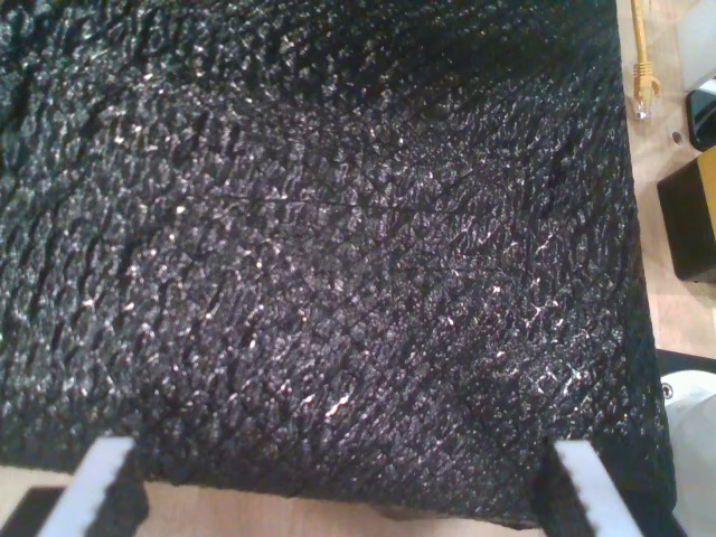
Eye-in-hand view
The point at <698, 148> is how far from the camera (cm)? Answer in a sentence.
Measured from the camera, the point at <698, 148> is 46.7 centimeters away.

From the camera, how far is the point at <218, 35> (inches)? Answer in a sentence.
Seen from the camera, the point at <218, 35> lies at a depth of 10.9 inches.

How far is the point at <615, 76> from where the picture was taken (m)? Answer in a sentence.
Relative to the camera, the point at <615, 76> sits at a depth of 0.360 meters.

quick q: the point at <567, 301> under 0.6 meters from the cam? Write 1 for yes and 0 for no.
1

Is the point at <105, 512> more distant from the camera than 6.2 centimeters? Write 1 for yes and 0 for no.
1

